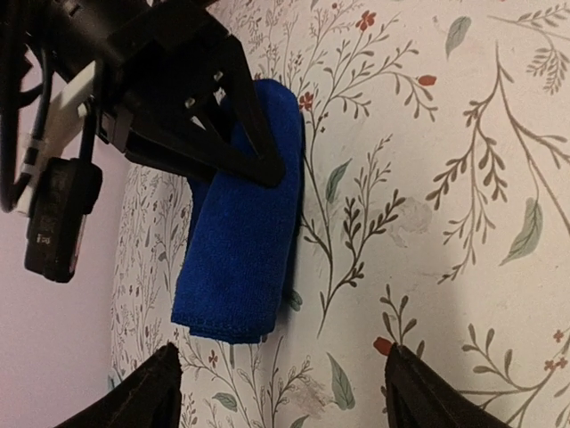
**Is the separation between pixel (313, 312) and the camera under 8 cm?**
No

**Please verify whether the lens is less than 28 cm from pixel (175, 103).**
Yes

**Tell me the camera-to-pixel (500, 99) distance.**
10.5 cm or so.

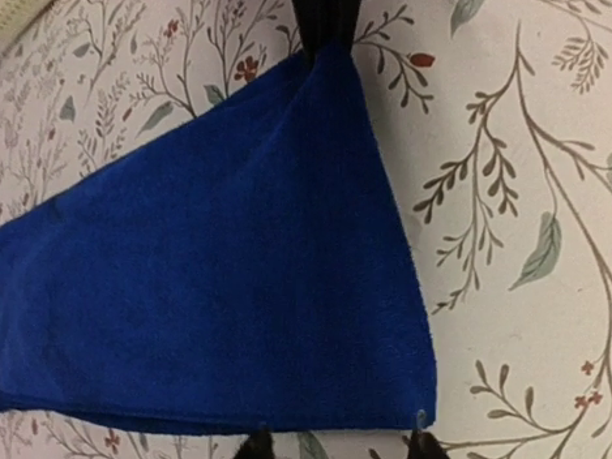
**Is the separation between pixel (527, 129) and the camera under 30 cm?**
Yes

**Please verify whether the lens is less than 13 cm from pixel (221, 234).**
No

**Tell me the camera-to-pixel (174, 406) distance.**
18.6 cm or so.

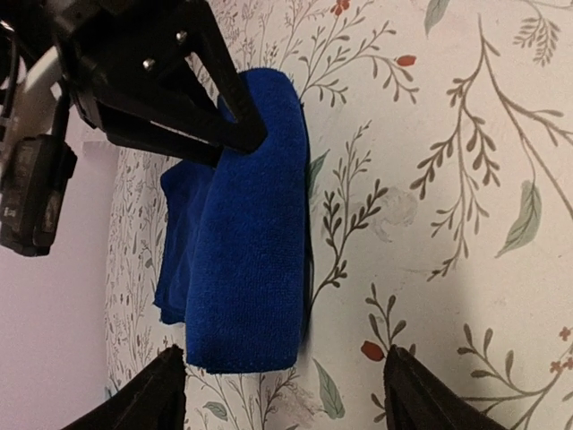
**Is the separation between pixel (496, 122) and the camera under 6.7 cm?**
No

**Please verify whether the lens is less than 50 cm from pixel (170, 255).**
Yes

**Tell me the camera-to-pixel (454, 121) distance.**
10.6 cm or so.

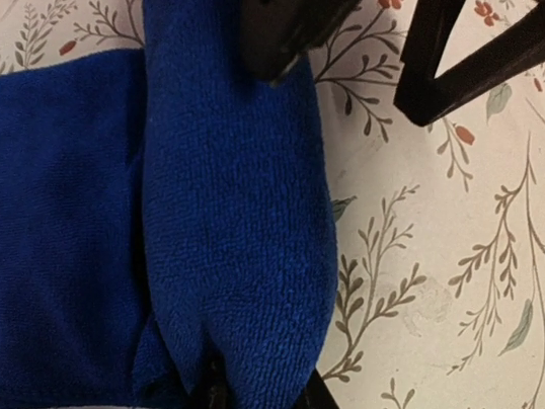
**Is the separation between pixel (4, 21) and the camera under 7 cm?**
No

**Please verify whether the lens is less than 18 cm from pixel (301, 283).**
Yes

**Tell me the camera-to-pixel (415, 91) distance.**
10.0 cm or so.

